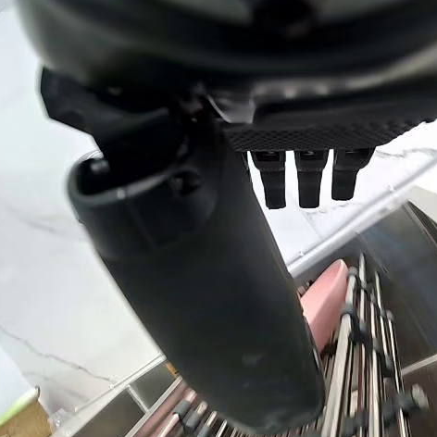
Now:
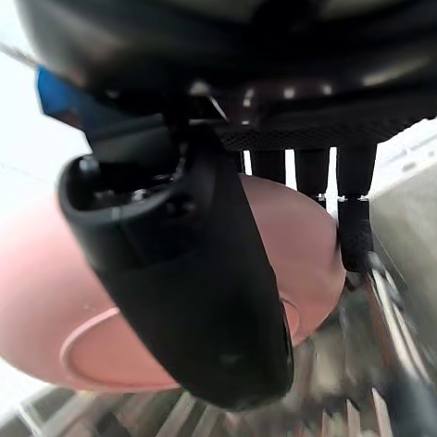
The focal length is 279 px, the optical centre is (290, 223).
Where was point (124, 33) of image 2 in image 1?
on the gripper
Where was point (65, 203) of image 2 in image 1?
on the gripper
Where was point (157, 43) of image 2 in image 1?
on the gripper
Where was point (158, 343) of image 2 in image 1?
on the gripper
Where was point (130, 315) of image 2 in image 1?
on the gripper
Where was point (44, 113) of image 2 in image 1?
on the gripper
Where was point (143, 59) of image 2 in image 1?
on the gripper
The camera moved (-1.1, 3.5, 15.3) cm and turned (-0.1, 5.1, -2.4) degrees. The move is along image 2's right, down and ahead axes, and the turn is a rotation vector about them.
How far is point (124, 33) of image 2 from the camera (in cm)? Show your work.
In image 1: it moves with the camera, so can't triangulate
Depth by eye ≈ 4.2 cm
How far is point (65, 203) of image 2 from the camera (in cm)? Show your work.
In image 1: it moves with the camera, so can't triangulate
Depth by eye ≈ 4.9 cm
